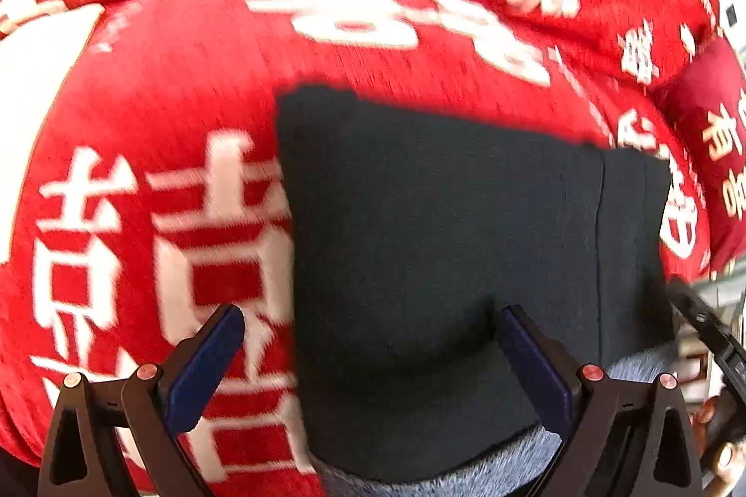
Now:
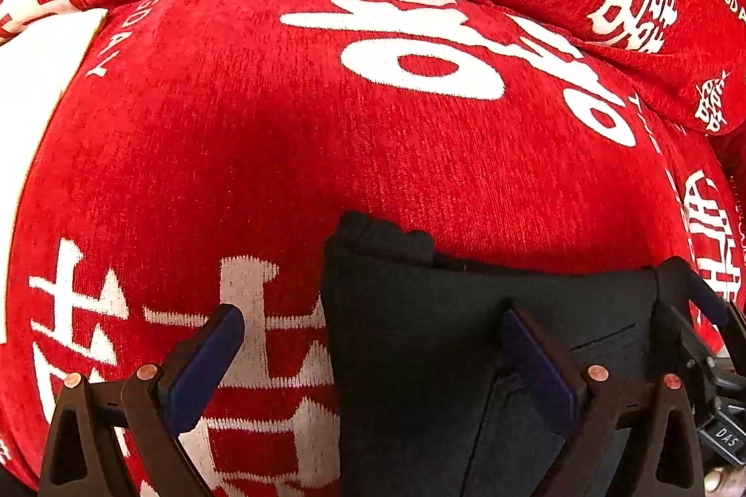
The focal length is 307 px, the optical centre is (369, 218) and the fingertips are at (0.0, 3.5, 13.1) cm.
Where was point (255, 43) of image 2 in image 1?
[228, 19]
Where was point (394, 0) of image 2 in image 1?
out of view
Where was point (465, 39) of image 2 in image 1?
[390, 10]
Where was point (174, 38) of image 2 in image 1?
[165, 19]
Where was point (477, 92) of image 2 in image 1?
[398, 43]
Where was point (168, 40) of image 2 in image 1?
[160, 21]
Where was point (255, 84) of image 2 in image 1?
[230, 43]
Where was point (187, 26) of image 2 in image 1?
[175, 12]
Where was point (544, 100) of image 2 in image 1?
[456, 47]
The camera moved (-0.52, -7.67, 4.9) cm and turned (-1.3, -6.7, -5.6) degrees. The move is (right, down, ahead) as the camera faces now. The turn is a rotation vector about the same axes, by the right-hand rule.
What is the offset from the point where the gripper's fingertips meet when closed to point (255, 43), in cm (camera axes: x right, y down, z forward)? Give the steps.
Match in image 1: (228, 19)
Lens distortion: too large to triangulate
Depth ≈ 17.5 cm
Right of the camera ≈ -7.8 cm
Down from the camera ≈ -12.0 cm
Offset = (right, down, depth) - fingertips = (-7.8, -12.0, 17.5) - (0.0, 3.5, 13.1) = (-7.8, -15.5, 4.4) cm
If I closed now, would that point be between the fingertips? no
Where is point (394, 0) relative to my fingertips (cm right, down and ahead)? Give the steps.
Match in image 1: out of view, so can't triangulate
Depth ≈ 22.5 cm
Right of the camera ≈ 2.2 cm
Down from the camera ≈ -19.5 cm
Offset = (right, down, depth) - fingertips = (2.2, -19.5, 22.5) - (0.0, 3.5, 13.1) = (2.2, -23.0, 9.4) cm
If I closed now, would that point be between the fingertips? no
